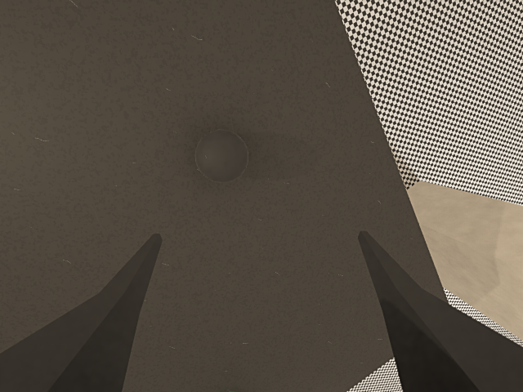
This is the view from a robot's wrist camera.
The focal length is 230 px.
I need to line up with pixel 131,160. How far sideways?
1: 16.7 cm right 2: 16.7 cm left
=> 2: 16.7 cm left
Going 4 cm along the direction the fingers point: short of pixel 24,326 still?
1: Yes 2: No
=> 1: Yes
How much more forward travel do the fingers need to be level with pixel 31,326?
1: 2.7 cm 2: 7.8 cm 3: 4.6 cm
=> 2: 7.8 cm
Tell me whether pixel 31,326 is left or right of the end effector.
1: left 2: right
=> 1: left
